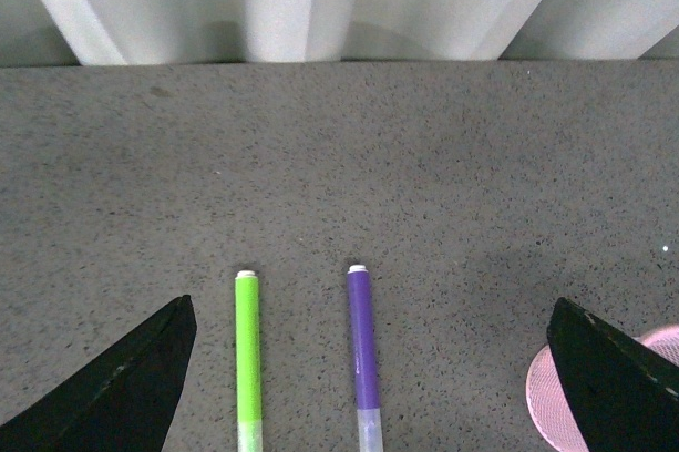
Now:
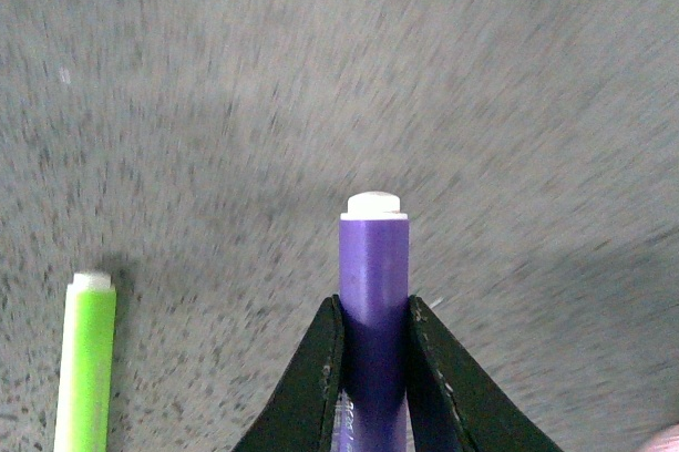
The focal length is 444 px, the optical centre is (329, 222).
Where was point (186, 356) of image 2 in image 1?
[293, 312]
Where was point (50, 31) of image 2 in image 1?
[210, 151]
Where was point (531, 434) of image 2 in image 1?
on the gripper
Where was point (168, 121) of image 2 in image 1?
[274, 194]
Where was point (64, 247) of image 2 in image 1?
[228, 260]
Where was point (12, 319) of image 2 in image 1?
[206, 296]
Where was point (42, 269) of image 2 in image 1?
[218, 271]
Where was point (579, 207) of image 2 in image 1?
[494, 229]
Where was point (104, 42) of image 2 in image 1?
[237, 155]
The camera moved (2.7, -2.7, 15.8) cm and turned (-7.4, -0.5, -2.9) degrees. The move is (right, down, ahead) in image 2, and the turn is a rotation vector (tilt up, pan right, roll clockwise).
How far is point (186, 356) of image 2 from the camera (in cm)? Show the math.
Same point in image 1: (293, 312)
Lens distortion: small
With the camera's turn undone = (293, 312) rotated by (7.4, 0.5, 2.9) degrees = (294, 252)
Disparity in x = 294 - 186 = 108 px
Pixels from centre = 294 - 329 = -35 px
Depth = (focal length × move right - pixels from centre × move ahead) / disparity = (444 × 2.7 - (-35) × 15.8) / 108 = (1198.8 - (-553)) / 108 = 1751.8 / 108 = 16.2 cm
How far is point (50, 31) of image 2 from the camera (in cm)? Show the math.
Same point in image 1: (210, 151)
Lens distortion: small
With the camera's turn undone = (210, 151) rotated by (7.4, 0.5, 2.9) degrees = (216, 85)
Disparity in x = 216 - 50 = 166 px
Pixels from centre = 216 - 329 = -113 px
Depth = (focal length × move right - pixels from centre × move ahead) / disparity = (444 × 2.7 - (-113) × 15.8) / 166 = (1198.8 - (-1785.4)) / 166 = 2984.2 / 166 = 18.0 cm
